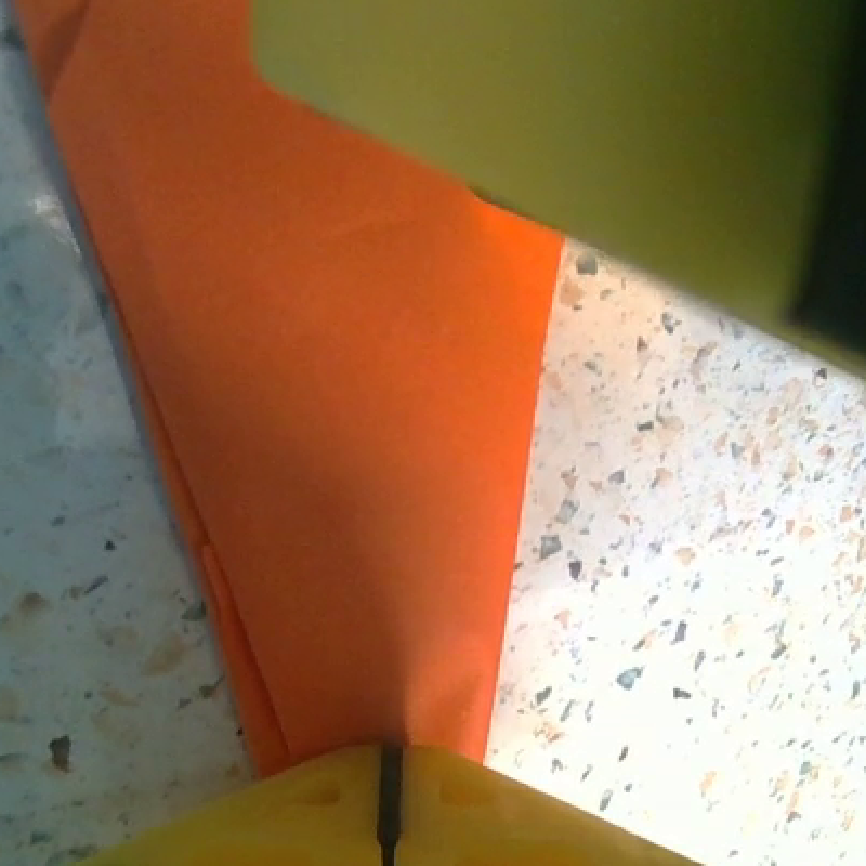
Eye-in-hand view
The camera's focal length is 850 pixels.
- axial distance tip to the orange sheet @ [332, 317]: 0.5 cm
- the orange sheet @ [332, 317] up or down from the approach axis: up
